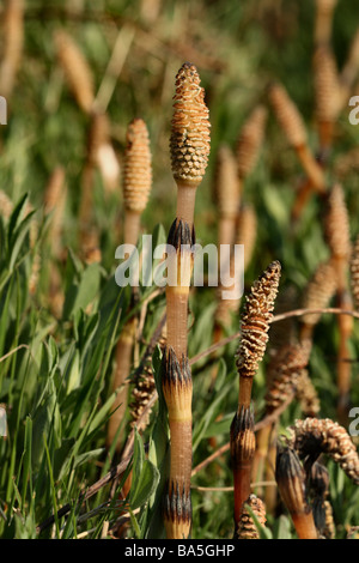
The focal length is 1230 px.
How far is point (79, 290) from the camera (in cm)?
39.7
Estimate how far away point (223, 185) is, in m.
0.489
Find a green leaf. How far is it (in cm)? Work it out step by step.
Position in the image: (144, 485)
Endpoints: (133, 509), (152, 464)
Apparent size = sqrt((152 - 133)^2 + (509 - 464)^2) = 49 px
Physical size: about 1.2 cm
Depth = focal length * physical size / apparent size = 1230 * 1.2 / 49 = 30.1 cm
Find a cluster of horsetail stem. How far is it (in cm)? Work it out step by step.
Position in the image: (177, 289)
Endpoints: (174, 537), (188, 62)
Apparent size = sqrt((188 - 174)^2 + (537 - 62)^2) = 475 px
Physical size: about 11.7 cm
Depth = focal length * physical size / apparent size = 1230 * 11.7 / 475 = 30.3 cm
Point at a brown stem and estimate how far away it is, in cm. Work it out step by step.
Position in the image: (121, 381)
Endpoints: (116, 449), (131, 320)
Apparent size = sqrt((131 - 116)^2 + (449 - 320)^2) = 130 px
Physical size: about 3.9 cm
Depth = focal length * physical size / apparent size = 1230 * 3.9 / 130 = 36.9 cm
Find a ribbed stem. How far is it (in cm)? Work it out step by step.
Position in the image: (181, 452)
Endpoints: (180, 421), (187, 492)
Apparent size = sqrt((187 - 180)^2 + (492 - 421)^2) = 71 px
Physical size: about 1.8 cm
Depth = focal length * physical size / apparent size = 1230 * 1.8 / 71 = 31.2 cm
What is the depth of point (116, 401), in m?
0.363
